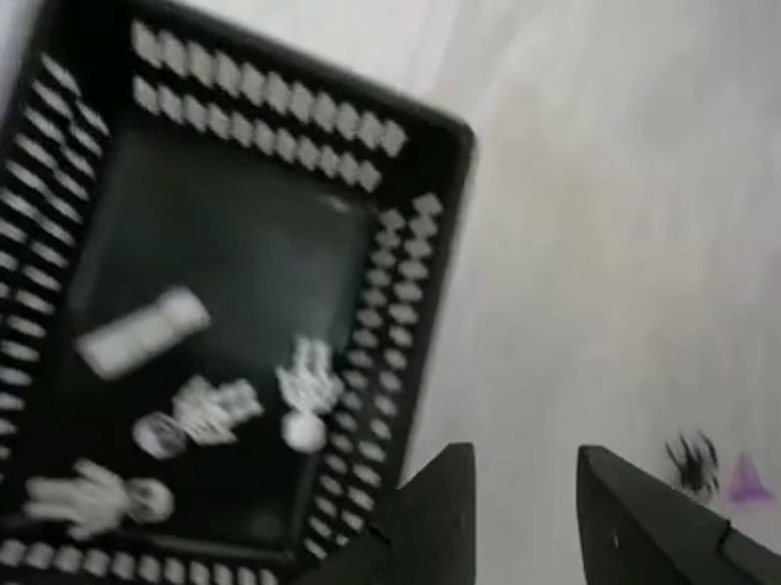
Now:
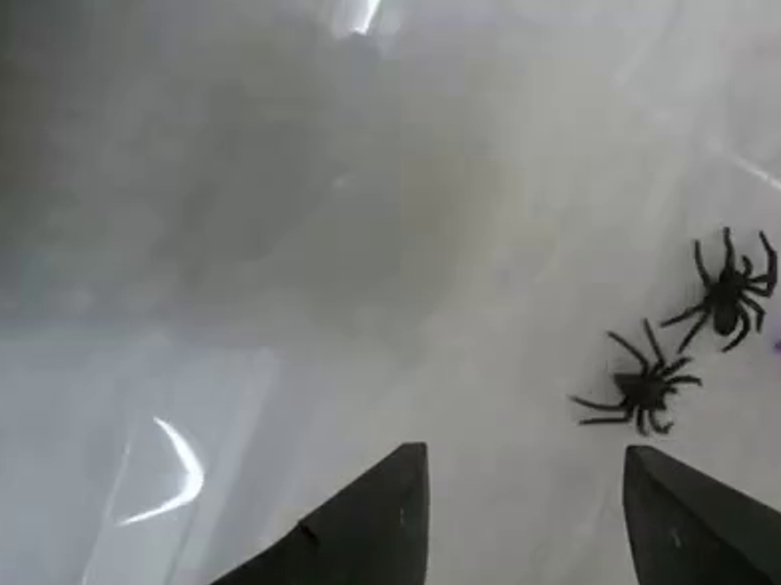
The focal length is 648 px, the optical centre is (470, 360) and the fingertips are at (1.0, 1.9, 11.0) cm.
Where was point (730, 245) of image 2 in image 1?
[686, 445]
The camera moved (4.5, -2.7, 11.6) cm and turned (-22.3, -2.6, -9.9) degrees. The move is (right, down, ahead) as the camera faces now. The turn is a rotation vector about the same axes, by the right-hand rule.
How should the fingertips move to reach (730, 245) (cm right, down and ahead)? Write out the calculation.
Match in image 1: (686, 445)
Lens distortion: small, but the point shifts too little to triangulate reliably
Depth ≈ 15.8 cm
Right of the camera = (x - centre x) × depth / focal length = (730 - 470) × 15.8 / 648 = 6.3 cm
Down from the camera = (y - centre y) × depth / focal length = (245 - 360) × 15.8 / 648 = -2.8 cm
Offset = (right, down, depth) - fingertips = (6.3, -2.8, 15.8) - (1.0, 1.9, 11.0) = (5.3, -4.7, 4.8) cm
Would closing now pinch that exact spot? no
